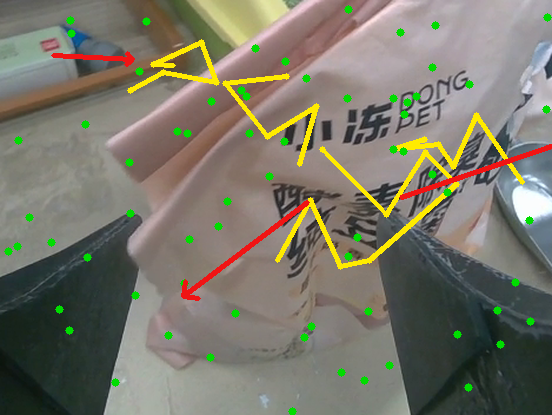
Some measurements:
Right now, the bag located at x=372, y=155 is 42 millimetres from the gripper tips.
